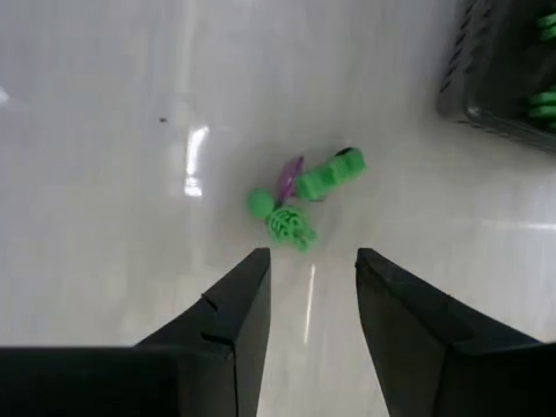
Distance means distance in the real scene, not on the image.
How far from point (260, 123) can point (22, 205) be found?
106 mm

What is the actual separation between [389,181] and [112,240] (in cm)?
12.6

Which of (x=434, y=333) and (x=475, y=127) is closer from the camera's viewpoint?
(x=434, y=333)

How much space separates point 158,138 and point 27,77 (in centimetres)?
5.8

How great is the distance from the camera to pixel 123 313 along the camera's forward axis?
16.7 cm

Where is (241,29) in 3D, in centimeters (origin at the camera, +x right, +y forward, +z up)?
(-1.6, 16.1, 7.7)

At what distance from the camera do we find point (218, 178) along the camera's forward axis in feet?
0.544

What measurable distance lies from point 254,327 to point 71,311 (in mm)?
126

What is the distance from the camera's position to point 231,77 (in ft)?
0.532

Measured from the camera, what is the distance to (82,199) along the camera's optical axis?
16.2cm

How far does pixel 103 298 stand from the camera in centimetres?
16.6

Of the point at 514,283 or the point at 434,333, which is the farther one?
the point at 514,283

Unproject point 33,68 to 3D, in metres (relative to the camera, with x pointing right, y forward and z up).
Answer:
(-0.101, 0.155, 0.057)

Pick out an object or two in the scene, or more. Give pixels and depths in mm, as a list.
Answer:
- green trinket [306, 190]: 151 mm

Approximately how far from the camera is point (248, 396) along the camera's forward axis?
0.072 meters

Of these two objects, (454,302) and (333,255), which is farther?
(333,255)

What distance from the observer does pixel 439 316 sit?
0.067 m

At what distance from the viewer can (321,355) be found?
0.581 ft
